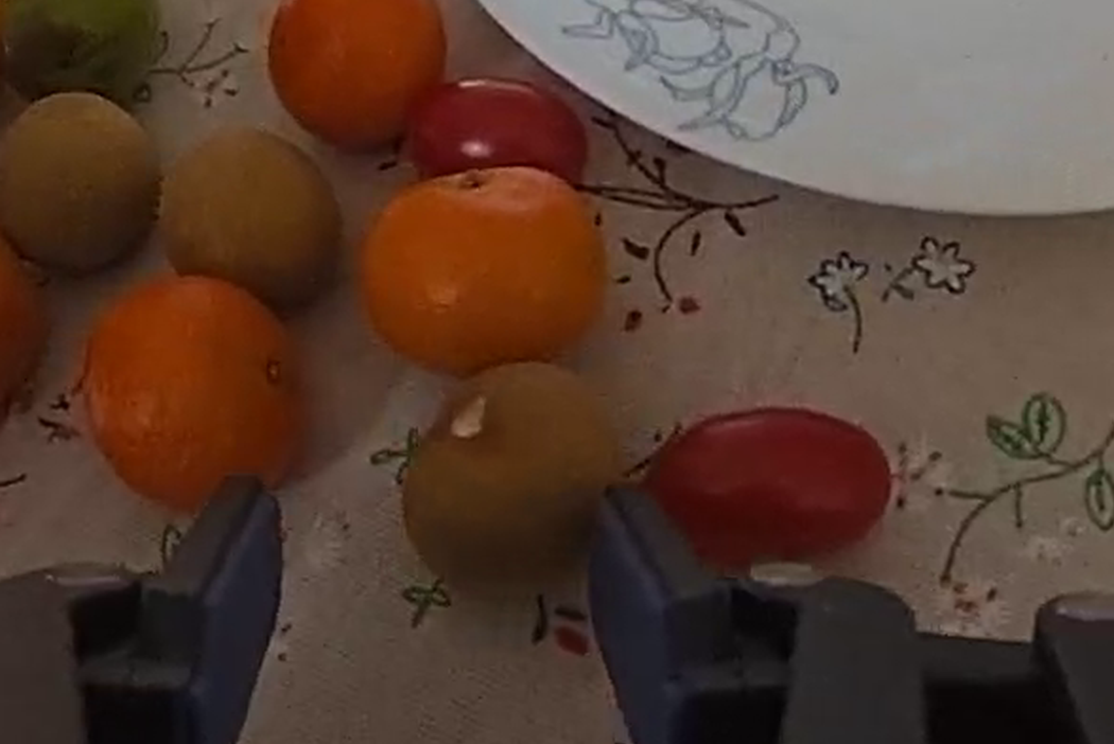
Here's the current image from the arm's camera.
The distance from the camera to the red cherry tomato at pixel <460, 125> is 0.21 m.
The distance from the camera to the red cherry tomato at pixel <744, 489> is 0.17 m.
